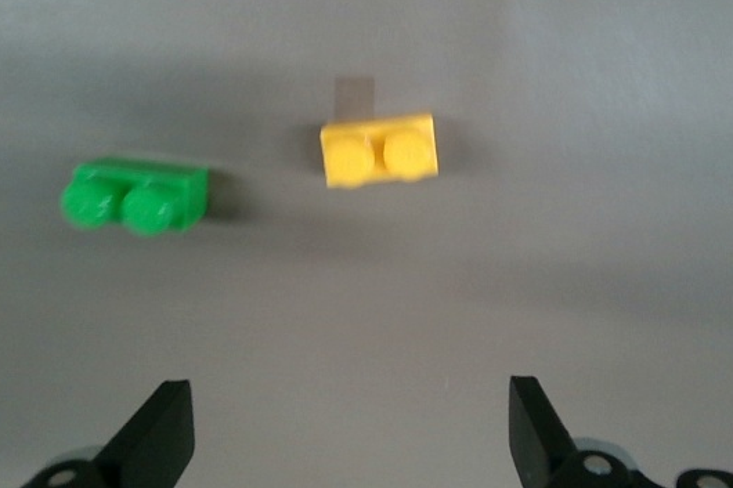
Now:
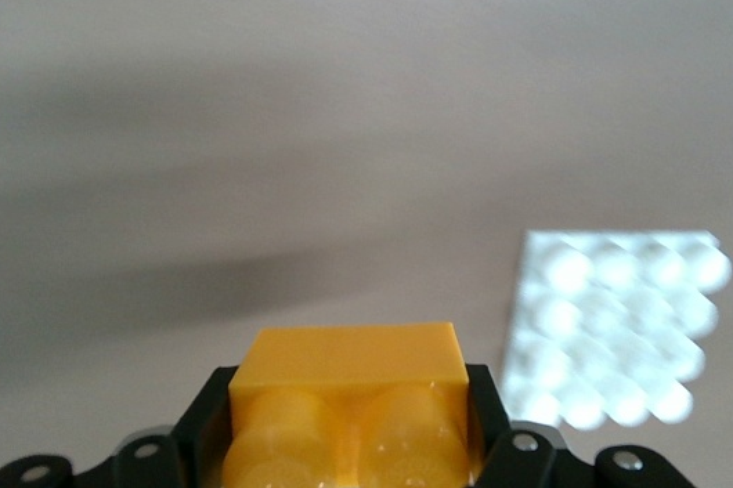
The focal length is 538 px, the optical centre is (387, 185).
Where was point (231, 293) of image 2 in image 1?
[628, 346]
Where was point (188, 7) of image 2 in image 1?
[695, 142]
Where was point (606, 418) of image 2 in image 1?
out of view
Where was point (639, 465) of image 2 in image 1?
on the gripper
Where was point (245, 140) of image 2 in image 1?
[689, 240]
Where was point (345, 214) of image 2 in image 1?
[731, 313]
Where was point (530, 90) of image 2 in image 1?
out of view
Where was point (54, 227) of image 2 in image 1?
[539, 263]
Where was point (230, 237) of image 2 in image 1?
[647, 305]
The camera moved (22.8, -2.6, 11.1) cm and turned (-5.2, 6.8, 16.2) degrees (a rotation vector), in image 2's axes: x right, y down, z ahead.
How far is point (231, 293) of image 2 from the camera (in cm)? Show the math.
Match in image 1: (628, 346)
Lens distortion: small
With the camera's turn undone = (628, 346) rotated by (5.2, -6.8, -16.2) degrees = (578, 229)
Disparity in x = 578 - 231 = 347 px
Pixels from centre = 578 - 387 = 191 px
Depth = (focal length * move right - pixels from centre * move ahead) / disparity = (538 * 22.8 - 191 * 11.1) / 347 = (12266.4 - 2120.1) / 347 = 10146.3 / 347 = 29.2 cm
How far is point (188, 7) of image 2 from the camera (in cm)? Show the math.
Match in image 1: (695, 142)
Lens distortion: small
With the camera's turn undone = (695, 142) rotated by (5.2, -6.8, -16.2) degrees = (591, 24)
Disparity in x = 591 - 188 = 403 px
Pixels from centre = 591 - 387 = 204 px
Depth = (focal length * move right - pixels from centre * move ahead) / disparity = (538 * 22.8 - 204 * 11.1) / 403 = (12266.4 - 2264.4) / 403 = 10002 / 403 = 24.8 cm
